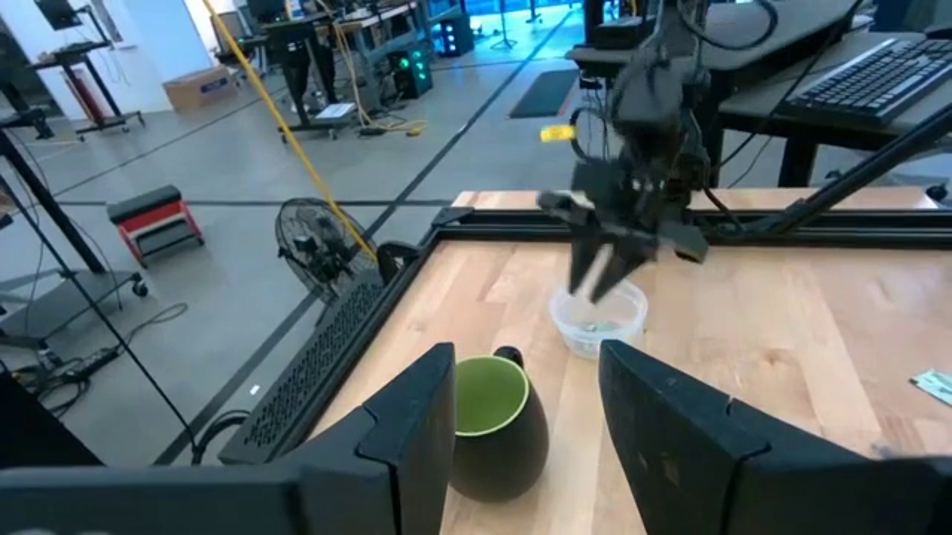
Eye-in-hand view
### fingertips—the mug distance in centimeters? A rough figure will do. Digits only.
28

